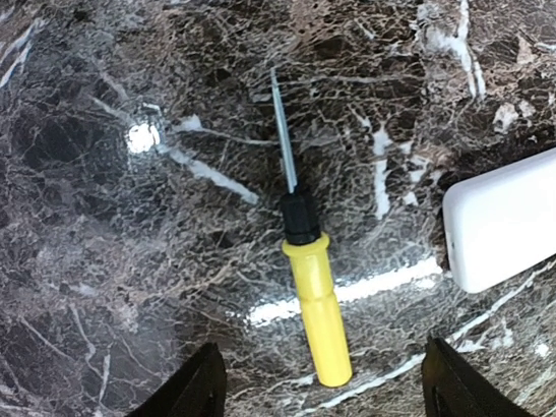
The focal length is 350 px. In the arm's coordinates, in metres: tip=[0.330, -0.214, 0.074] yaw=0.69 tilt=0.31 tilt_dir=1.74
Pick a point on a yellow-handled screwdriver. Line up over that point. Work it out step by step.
Yellow-handled screwdriver: at (316, 296)
Spot straight below the gripper: (307, 292)
Offset right in the image ≈ 0.003 m
Offset up in the image ≈ -0.003 m
Image right, in the arm's axes = (cos(yaw), sin(yaw)) = (cos(0.69), sin(0.69)) = (0.771, 0.637)
Image up, in the arm's axes = (-sin(yaw), cos(yaw)) = (-0.637, 0.771)
Move = offset right · image right + offset up · image up = 0.003 · (0.771, 0.637) + (-0.003) · (-0.637, 0.771) = (0.004, 0.000) m
Goal = tip + move = (0.330, -0.214) + (0.004, 0.000) = (0.334, -0.214) m
Distance to move = √(0.004² + 0.000²) = 0.004 m
Lined up before moving (within 0.02 m)? 0.004 < 0.02, so yes
